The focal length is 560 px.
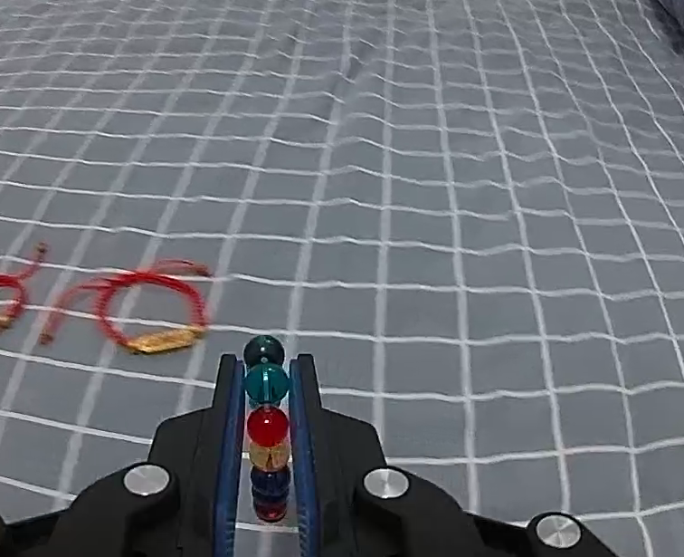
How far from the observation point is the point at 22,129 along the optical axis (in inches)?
17.05

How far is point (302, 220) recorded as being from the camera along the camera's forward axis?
37.5cm

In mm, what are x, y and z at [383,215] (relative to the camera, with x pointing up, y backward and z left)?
(44, -386, -29)

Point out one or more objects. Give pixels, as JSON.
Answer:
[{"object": "multicoloured bead bracelet", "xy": [267, 427]}]

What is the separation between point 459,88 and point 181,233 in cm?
31.4

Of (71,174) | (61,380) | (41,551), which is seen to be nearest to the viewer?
(41,551)

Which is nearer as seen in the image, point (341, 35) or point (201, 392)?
point (201, 392)

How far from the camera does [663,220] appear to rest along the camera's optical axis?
1.321 feet

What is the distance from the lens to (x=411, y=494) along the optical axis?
0.076 metres

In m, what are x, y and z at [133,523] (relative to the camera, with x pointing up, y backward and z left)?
(-0.033, -0.066, 0.027)

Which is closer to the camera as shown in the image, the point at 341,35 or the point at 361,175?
the point at 361,175

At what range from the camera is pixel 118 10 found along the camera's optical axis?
1.983 feet

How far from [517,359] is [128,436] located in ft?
0.711

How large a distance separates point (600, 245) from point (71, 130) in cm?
44.3

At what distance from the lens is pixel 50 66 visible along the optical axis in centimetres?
51.3

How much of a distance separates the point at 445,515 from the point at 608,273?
0.337 meters

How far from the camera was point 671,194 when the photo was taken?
428 mm

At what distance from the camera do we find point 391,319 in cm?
32.5
